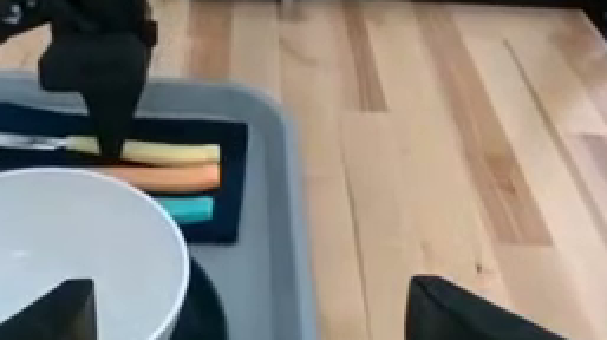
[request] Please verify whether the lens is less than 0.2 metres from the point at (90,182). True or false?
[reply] False.
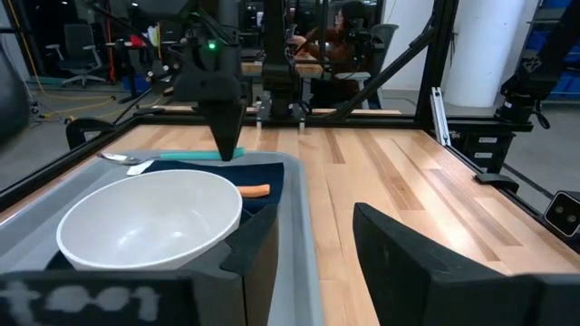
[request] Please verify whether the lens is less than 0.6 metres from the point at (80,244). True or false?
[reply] True.
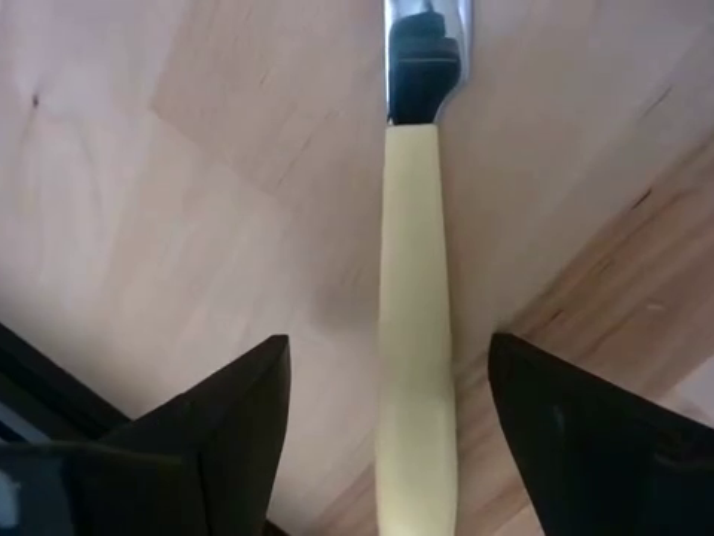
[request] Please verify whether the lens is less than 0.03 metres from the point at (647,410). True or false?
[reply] False.
